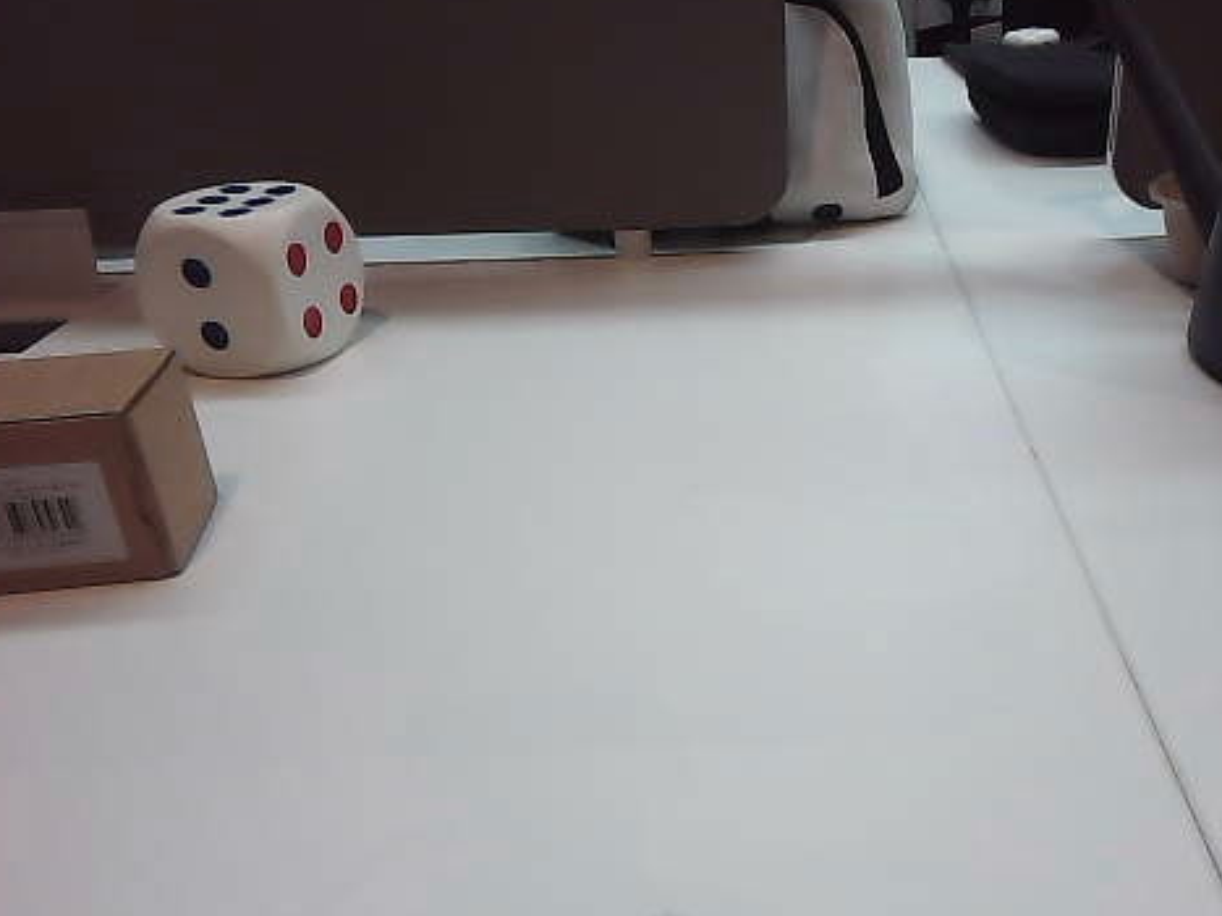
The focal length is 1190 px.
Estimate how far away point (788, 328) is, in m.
0.649
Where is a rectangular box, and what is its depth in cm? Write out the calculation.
Pixel: (66, 464)
Edges: (55, 358), (73, 585)
Size in the image = sqrt((73 - 55)^2 + (585 - 358)^2) = 228 px
Physical size ≈ 8.7 cm
Depth = focal length * physical size / size in the image = 1190 * 8.7 / 228 = 45.4 cm
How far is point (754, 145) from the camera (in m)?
0.728
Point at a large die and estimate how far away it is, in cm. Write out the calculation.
Pixel: (247, 268)
Edges: (249, 181), (249, 375)
Size in the image = 375 - 181 = 194 px
Physical size ≈ 10.2 cm
Depth = focal length * physical size / size in the image = 1190 * 10.2 / 194 = 62.6 cm
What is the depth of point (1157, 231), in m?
0.777
